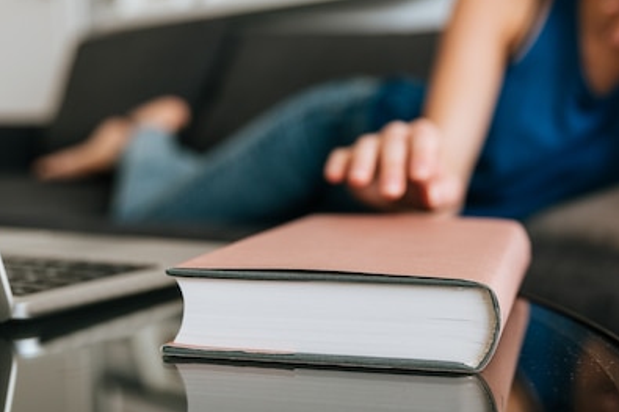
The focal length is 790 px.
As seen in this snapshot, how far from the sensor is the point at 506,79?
1075 millimetres

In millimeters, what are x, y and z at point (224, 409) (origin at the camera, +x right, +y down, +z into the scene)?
(-33, 80, 311)

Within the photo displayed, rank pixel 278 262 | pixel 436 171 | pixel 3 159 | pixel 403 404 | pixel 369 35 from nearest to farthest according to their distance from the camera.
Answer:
pixel 403 404, pixel 278 262, pixel 436 171, pixel 369 35, pixel 3 159

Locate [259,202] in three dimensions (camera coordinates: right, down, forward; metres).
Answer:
(-0.07, 0.00, 1.11)

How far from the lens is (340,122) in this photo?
3.56ft

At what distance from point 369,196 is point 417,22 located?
1.46m

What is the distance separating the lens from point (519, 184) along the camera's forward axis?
104 cm

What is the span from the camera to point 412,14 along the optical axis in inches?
82.0

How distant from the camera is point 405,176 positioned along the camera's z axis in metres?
0.59

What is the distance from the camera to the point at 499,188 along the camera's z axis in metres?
1.06

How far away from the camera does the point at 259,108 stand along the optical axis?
177cm

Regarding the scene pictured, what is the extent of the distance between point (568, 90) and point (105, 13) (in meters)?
2.27

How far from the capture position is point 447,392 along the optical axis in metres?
0.32

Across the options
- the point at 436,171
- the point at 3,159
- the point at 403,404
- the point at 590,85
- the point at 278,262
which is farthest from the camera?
the point at 3,159

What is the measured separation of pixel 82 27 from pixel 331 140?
223 cm

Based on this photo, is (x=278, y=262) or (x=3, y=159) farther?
(x=3, y=159)

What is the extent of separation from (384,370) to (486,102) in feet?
2.45

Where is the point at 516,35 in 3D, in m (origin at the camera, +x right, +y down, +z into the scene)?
(0.29, -0.24, 1.07)

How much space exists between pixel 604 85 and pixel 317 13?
1.32m

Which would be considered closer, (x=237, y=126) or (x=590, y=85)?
(x=590, y=85)

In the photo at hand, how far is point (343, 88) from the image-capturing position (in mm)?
1161

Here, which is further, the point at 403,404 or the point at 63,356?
the point at 63,356

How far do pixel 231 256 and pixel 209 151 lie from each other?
1.44 metres
